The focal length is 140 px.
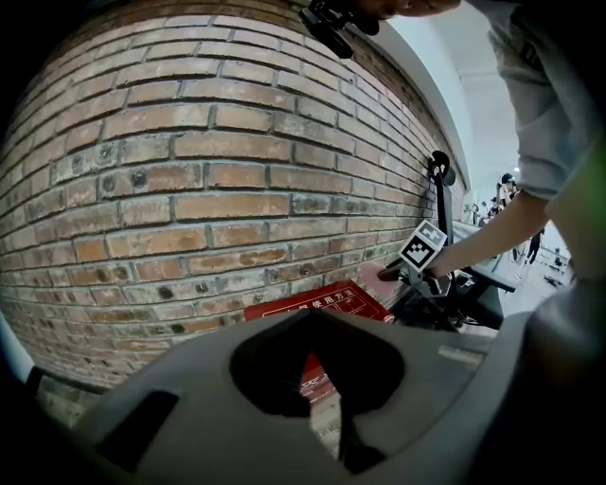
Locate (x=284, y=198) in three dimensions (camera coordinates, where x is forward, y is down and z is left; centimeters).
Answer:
(31.1, -9.5, 4.6)

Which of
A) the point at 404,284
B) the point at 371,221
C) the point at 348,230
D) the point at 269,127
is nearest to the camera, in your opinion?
the point at 269,127

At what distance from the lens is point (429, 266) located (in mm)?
255

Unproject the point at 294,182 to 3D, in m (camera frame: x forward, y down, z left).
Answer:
(0.311, -0.133, 0.023)

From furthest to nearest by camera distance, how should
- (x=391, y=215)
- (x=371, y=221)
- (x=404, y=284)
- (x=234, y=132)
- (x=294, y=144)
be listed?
(x=404, y=284), (x=391, y=215), (x=371, y=221), (x=294, y=144), (x=234, y=132)

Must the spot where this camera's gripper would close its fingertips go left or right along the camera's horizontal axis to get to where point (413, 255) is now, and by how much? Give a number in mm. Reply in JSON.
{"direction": "right", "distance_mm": 216}

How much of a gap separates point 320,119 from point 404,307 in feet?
4.511

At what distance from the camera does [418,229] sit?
0.246 metres

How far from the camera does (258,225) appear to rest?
301 mm

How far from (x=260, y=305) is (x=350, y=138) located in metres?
0.515

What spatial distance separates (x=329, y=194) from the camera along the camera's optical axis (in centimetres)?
36.6

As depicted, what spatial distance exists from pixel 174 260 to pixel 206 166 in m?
0.198

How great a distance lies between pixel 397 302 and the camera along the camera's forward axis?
0.990 metres

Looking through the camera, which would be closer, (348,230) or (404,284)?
(348,230)

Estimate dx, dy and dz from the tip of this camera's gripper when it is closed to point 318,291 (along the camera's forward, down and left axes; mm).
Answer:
(303, 98, -33)

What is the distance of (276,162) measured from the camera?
0.277 meters

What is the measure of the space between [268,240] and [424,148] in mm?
937

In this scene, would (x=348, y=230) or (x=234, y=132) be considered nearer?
(x=234, y=132)

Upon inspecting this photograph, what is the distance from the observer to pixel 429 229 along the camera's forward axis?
0.805ft

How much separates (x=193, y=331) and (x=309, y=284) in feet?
1.170

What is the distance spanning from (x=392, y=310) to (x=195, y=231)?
4.285 feet

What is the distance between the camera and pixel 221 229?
265 millimetres

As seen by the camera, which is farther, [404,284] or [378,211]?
[404,284]

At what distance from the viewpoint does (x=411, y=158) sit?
520 mm

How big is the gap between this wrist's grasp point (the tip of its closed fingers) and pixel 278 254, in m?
0.248

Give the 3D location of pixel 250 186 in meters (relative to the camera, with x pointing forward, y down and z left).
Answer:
(0.268, -0.111, 0.111)

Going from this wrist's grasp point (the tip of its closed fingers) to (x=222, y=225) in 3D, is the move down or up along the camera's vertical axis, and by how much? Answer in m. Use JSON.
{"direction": "up", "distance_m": 0.083}
